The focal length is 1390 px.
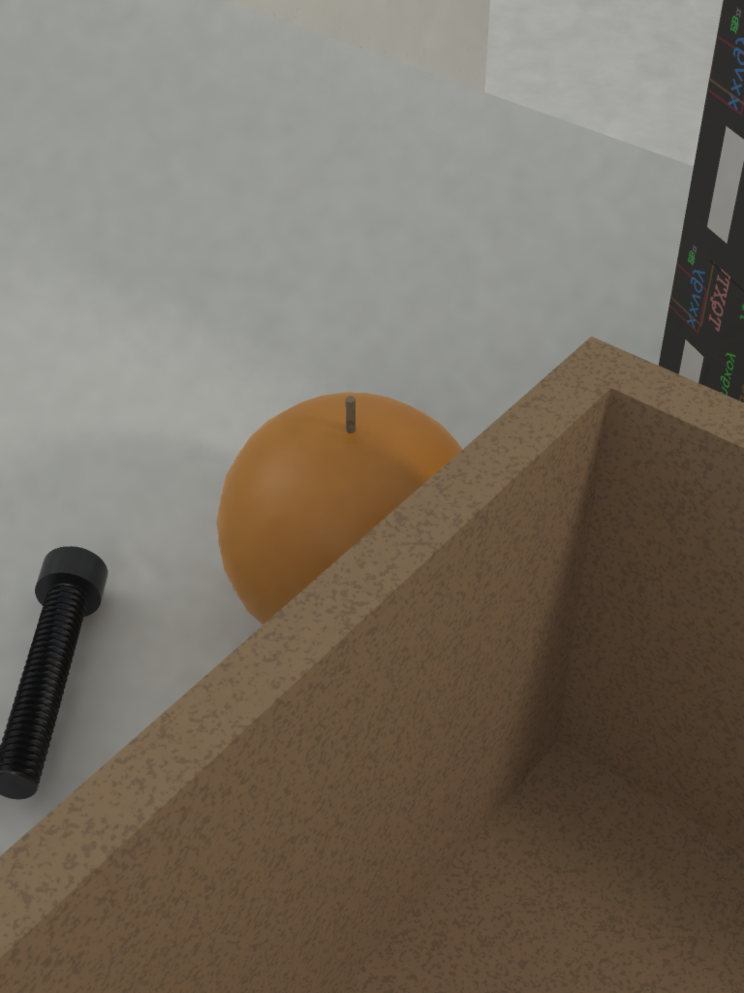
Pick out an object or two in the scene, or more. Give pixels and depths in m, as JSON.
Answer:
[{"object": "bolt", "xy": [48, 663], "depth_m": 0.365}]

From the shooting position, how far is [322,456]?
0.347 meters

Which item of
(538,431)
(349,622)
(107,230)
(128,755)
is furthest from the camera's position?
(107,230)

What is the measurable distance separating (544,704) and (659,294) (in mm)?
225

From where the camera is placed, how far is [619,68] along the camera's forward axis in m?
2.262

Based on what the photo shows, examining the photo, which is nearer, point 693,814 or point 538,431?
point 538,431

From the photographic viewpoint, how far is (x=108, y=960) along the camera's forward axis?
8.47 inches

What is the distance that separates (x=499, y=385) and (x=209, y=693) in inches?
10.58

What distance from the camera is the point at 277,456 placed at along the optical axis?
0.352m

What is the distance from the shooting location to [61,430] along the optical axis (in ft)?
1.497

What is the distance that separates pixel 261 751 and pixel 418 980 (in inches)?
4.45

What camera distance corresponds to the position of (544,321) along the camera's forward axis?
50.0 cm

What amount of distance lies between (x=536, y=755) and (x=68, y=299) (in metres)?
0.261

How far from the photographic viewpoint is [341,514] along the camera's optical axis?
0.340 metres

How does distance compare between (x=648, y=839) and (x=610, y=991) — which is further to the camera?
(x=648, y=839)

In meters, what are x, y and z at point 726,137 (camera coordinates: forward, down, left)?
(0.361, -0.094, -0.092)

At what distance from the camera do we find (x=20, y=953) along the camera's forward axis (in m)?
0.194

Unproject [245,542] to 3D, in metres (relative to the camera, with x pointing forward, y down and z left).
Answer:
(0.351, 0.012, 0.032)
